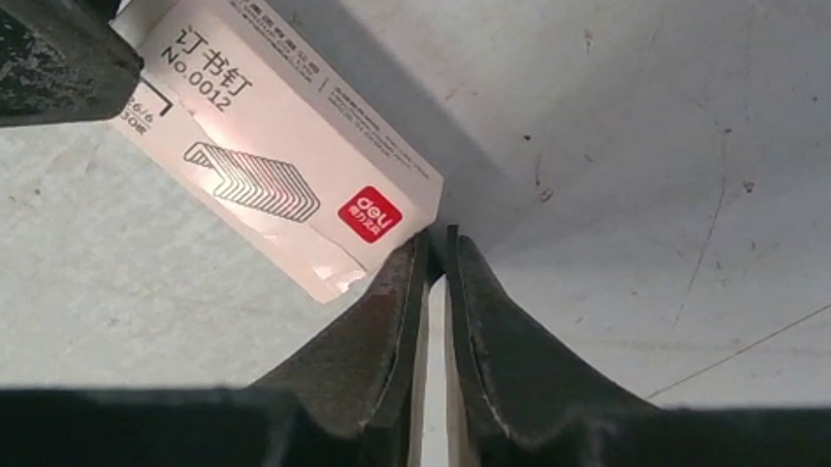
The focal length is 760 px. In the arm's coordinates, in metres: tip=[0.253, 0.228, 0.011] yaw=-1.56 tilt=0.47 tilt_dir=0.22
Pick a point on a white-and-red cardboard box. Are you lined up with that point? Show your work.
White-and-red cardboard box: pixel (246, 116)
Spot straight below the gripper: (435, 242)
Gap right in the picture ≈ -0.029 m
Gap up in the picture ≈ 0.033 m
Picture right, in the arm's axes = (cos(yaw), sin(yaw)) = (cos(-1.56), sin(-1.56)) = (0.011, -1.000)
Picture up, in the arm's axes = (-sin(yaw), cos(yaw)) = (1.000, 0.011)
Move = gap right · picture right + gap up · picture up = -0.029 · (0.011, -1.000) + 0.033 · (1.000, 0.011) = (0.033, 0.029) m
Goal = tip + move = (0.253, 0.228) + (0.033, 0.029) = (0.286, 0.257) m
Distance to move = √(0.033² + 0.029²) = 0.044 m
Lined up (within 0.02 m)? 0.044 ≥ 0.02, so no
